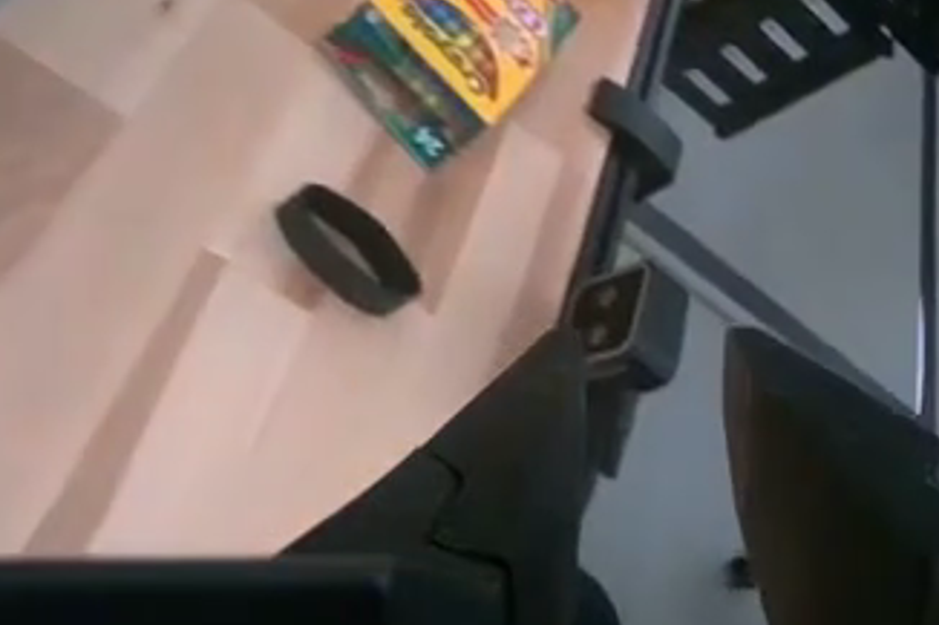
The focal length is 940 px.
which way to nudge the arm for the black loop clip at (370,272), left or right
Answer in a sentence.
The black loop clip at (370,272) lies to the gripper's left.
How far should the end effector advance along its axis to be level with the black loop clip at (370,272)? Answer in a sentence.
Depth-wise, along the approach, the black loop clip at (370,272) lies in front of the fingers by 21.2 centimeters.
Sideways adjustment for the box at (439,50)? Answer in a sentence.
The sideways correction needed to align the end effector with the box at (439,50) is 6.7 centimeters to the left.
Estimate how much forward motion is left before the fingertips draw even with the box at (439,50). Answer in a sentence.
The remaining forward travel before the fingers are even with the box at (439,50) is 28.4 centimeters.
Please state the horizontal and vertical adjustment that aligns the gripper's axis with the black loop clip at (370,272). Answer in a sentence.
To line the gripper up with the black loop clip at (370,272) in its own frame, it should move 8.5 centimeters to the left and 8.2 centimeters down.
